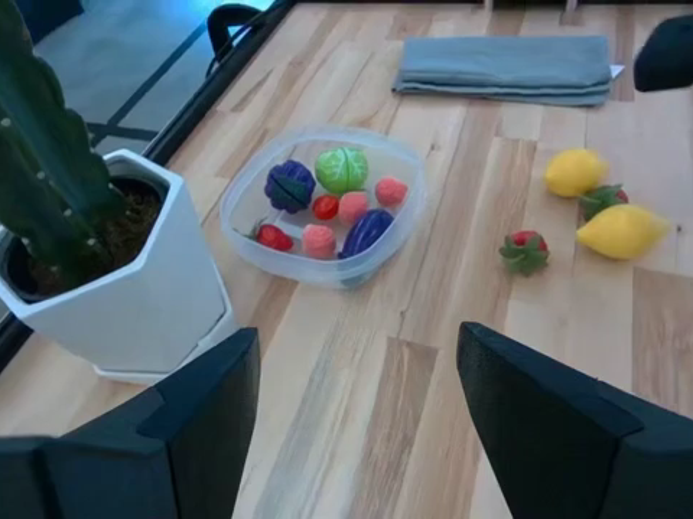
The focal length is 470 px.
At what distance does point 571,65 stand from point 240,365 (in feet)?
1.949

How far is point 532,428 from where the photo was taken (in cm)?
7.8

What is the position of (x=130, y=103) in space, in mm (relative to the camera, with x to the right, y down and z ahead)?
(-1080, -783, 2264)

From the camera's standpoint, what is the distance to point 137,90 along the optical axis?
2.336 metres

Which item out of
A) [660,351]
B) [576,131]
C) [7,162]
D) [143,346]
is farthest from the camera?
[576,131]

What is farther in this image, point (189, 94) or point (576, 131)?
point (189, 94)

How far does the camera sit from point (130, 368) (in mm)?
347

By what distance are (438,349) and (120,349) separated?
236mm

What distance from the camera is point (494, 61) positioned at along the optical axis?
576 mm

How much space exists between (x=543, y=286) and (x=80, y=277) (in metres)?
0.348

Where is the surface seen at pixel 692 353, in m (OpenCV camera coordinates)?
(0.244, 0.067, 0.345)

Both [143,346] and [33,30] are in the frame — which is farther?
[33,30]

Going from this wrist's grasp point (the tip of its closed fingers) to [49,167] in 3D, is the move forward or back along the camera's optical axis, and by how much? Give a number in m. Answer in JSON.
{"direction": "forward", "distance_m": 0.129}

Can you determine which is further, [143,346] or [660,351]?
[660,351]

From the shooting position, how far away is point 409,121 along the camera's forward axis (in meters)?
0.546

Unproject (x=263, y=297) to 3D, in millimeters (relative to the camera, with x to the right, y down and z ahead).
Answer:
(-75, 34, 416)

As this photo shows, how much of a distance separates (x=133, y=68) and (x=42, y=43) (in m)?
0.912

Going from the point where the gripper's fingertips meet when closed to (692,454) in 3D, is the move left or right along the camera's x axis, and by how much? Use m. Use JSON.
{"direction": "right", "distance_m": 0.033}

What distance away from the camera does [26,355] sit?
0.403m

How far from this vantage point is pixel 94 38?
2793 mm

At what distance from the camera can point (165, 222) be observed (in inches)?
11.32

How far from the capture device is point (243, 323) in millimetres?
401

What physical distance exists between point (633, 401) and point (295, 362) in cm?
32.1

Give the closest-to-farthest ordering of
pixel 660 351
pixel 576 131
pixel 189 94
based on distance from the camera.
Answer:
pixel 660 351, pixel 576 131, pixel 189 94

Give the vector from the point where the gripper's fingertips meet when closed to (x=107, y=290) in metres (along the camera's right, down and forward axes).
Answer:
(-0.144, -0.002, 0.156)

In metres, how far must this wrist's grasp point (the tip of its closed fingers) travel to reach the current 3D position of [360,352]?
0.269

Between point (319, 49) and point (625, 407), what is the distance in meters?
0.689
